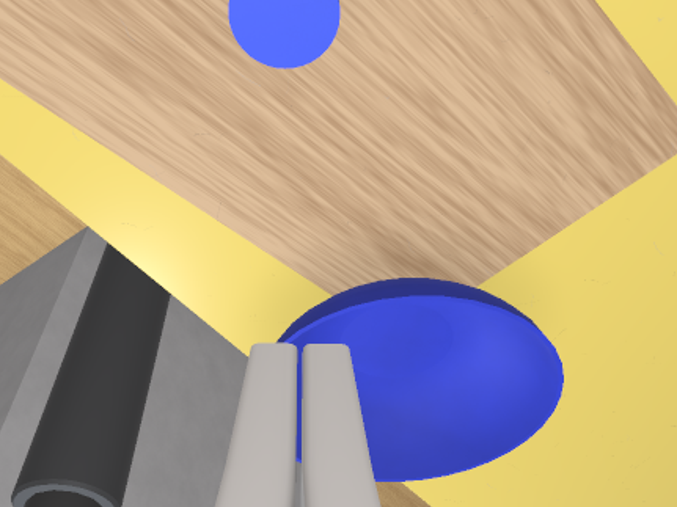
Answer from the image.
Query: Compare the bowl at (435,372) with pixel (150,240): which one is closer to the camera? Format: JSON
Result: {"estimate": "pixel (150,240)"}
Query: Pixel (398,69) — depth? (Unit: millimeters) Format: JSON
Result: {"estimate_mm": 284}
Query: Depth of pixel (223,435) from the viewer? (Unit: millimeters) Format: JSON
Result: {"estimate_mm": 1418}
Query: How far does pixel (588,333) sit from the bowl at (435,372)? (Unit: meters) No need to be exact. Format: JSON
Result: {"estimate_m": 0.10}
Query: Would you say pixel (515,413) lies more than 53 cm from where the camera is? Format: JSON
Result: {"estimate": false}
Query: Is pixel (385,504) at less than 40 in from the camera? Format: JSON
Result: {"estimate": false}
